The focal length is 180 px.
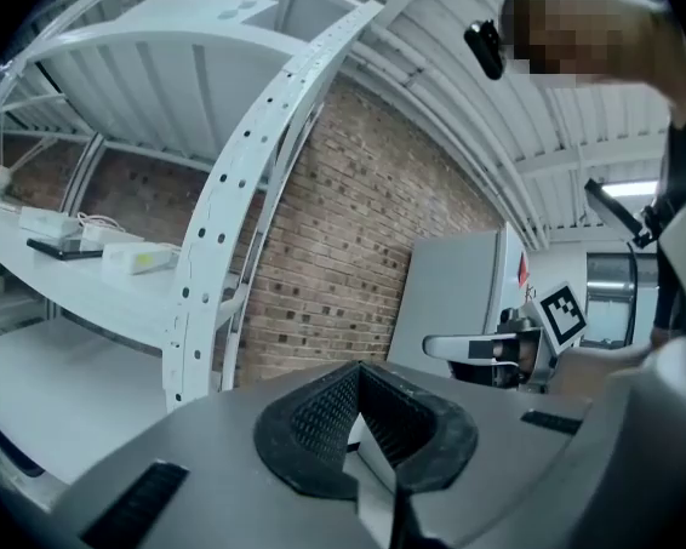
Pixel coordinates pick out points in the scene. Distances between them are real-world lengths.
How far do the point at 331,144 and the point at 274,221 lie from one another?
1.767 feet

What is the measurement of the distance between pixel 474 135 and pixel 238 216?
70.48 inches

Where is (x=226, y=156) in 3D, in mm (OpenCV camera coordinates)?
(-118, -118, 148)

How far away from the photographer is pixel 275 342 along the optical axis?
2.664 feet

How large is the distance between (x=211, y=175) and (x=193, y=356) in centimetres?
17.7

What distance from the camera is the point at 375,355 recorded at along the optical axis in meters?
1.055

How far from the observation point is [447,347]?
0.180 meters

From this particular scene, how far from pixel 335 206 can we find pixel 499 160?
5.192 ft

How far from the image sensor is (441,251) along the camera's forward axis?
855 mm

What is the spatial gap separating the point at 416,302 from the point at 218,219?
3.102 ft

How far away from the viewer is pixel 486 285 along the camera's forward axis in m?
0.613

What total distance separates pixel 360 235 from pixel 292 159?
20.02 inches

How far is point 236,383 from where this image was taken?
73.2cm

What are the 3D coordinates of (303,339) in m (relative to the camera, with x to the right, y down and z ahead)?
(-0.196, 0.324, 0.868)

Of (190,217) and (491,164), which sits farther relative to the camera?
(491,164)

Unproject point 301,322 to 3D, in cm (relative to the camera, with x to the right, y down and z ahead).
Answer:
(-20.4, 23.5, 86.2)

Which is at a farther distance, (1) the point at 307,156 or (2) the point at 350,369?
(1) the point at 307,156

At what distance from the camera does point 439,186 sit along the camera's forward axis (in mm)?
1266

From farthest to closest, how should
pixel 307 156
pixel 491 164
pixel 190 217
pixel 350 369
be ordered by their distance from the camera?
pixel 491 164 → pixel 307 156 → pixel 190 217 → pixel 350 369

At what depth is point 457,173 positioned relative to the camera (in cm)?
139.0

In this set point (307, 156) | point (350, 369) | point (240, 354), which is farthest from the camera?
point (307, 156)

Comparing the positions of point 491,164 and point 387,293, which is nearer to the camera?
point 387,293

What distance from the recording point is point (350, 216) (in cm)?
95.0
